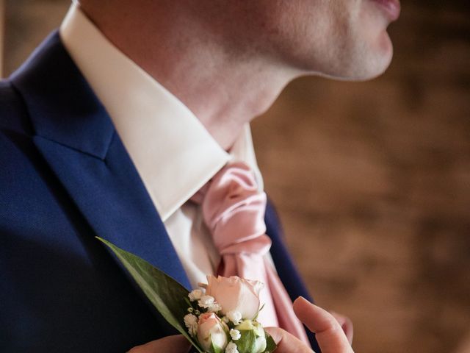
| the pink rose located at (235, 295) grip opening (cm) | 3.4 |
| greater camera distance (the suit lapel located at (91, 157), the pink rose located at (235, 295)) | suit lapel |
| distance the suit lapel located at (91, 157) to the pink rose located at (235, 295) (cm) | 18.6 |
